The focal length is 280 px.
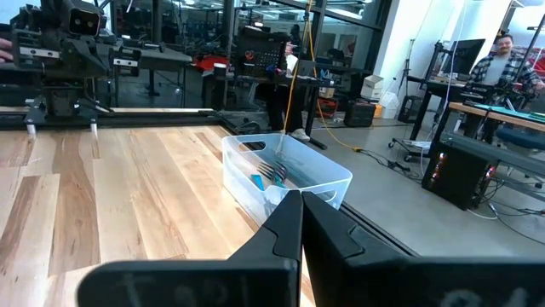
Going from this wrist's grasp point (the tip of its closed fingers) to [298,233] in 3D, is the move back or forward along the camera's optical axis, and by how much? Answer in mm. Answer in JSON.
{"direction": "back", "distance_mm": 39}

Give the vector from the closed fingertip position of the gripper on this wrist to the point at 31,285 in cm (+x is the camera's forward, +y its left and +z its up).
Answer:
(14.5, 24.0, -10.4)

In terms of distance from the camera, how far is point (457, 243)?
2.00 m

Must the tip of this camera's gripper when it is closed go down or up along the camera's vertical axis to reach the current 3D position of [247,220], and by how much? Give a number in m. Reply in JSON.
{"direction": "down", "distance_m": 0.079}

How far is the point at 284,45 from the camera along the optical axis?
2674 millimetres

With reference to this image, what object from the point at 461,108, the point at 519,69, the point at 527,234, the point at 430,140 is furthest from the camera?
the point at 430,140

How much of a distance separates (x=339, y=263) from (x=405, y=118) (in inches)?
253.38

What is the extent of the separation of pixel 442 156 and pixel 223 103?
2.70 meters

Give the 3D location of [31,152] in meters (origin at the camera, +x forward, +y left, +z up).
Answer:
(0.486, 0.439, 0.002)

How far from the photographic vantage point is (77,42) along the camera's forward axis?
44.4 centimetres

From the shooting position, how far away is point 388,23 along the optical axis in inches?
203.30

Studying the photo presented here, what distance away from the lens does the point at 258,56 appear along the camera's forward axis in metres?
2.48

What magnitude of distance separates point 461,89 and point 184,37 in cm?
338.9

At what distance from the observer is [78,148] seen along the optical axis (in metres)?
0.53

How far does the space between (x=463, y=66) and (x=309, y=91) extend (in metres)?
1.80

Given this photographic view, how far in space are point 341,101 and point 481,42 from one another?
7.868ft

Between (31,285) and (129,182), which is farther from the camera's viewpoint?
(129,182)

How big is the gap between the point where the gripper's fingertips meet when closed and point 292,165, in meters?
0.42

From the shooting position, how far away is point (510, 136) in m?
2.61

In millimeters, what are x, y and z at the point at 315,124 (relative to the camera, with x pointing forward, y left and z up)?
(4447, -611, 457)

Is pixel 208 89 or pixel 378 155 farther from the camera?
pixel 378 155

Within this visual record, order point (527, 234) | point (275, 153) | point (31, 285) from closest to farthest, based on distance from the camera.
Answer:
point (31, 285), point (275, 153), point (527, 234)

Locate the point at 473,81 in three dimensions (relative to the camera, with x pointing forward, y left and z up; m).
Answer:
(3.113, -2.238, 0.819)

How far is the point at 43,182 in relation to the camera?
1.331 feet

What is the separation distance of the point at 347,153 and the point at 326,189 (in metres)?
3.25

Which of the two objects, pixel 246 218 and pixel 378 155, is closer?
pixel 246 218

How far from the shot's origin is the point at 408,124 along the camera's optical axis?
563.3 centimetres
